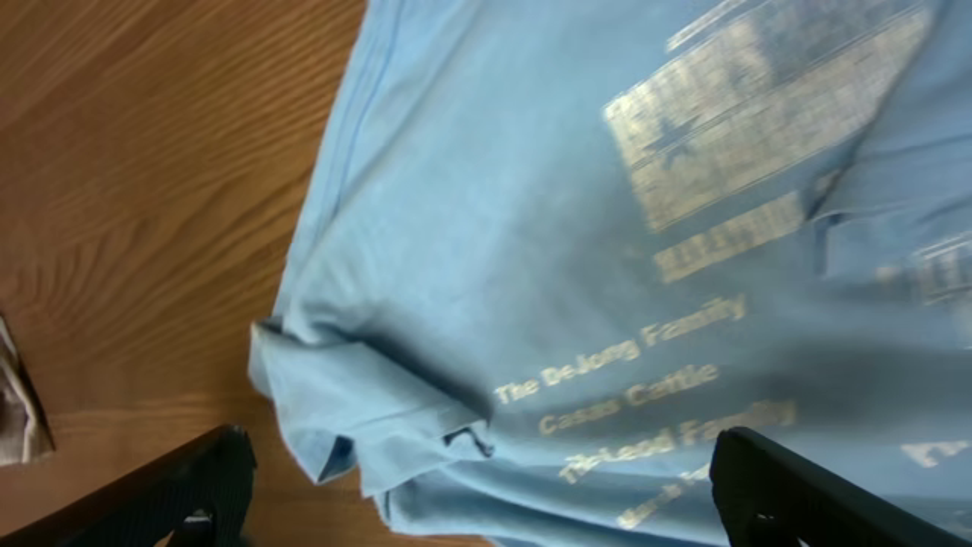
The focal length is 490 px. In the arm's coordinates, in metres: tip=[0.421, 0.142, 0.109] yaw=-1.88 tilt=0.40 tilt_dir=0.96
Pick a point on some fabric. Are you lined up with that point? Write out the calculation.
Fabric: pixel (629, 259)
Going straight down, the gripper lands at: (592, 274)
Error right in the image: about 0.013 m
Error up in the image: about 0.008 m
Image right, in the arm's axes = (cos(yaw), sin(yaw)) = (cos(-1.88), sin(-1.88)) = (-0.304, -0.953)
Image up, in the arm's axes = (-sin(yaw), cos(yaw)) = (0.953, -0.304)
Move = error right * image right + error up * image up = 0.013 * (-0.304, -0.953) + 0.008 * (0.953, -0.304) = (0.004, -0.015) m
Target = tip + move = (0.421, 0.142) + (0.004, -0.015) = (0.425, 0.127) m
Length of the move = sqrt(0.004^2 + (-0.015)^2) = 0.016 m
Lined up (within 0.02 m)? 0.016 < 0.02, so yes
